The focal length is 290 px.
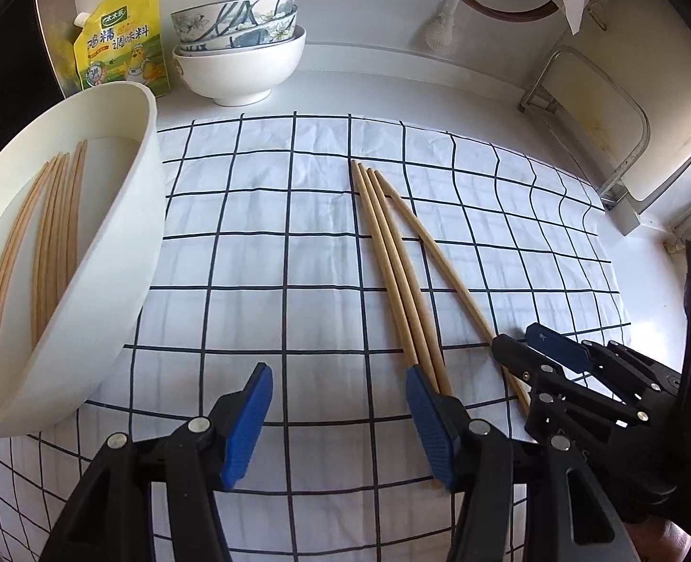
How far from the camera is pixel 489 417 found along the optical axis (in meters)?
0.154

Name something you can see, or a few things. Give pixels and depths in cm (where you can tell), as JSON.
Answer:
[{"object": "yellow seasoning pouch", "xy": [121, 52]}, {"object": "metal rack", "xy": [627, 97]}, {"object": "white oval tray", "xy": [145, 224], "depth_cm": 12.2}, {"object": "checked cloth", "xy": [254, 262], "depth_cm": 17.5}]

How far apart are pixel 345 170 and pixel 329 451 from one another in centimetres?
19.7

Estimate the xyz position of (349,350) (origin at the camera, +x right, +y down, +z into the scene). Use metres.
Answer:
(0.002, 0.039, 0.160)

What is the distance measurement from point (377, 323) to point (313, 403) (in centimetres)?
6.0

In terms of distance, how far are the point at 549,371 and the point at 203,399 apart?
18.2 cm

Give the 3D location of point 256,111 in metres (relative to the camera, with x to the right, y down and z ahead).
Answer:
(-0.089, -0.175, 0.254)

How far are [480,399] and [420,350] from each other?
5.4 cm

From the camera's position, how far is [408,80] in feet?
1.103

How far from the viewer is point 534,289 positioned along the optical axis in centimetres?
20.2

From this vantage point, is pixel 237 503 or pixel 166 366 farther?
pixel 166 366

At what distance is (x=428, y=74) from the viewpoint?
1.095 feet

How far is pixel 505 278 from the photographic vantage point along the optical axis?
0.202 meters

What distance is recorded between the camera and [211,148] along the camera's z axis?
209 millimetres

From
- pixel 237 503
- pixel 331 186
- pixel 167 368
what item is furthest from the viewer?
pixel 331 186

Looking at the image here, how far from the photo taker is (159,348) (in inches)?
5.60

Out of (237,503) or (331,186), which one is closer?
(237,503)

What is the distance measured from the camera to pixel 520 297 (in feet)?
0.646
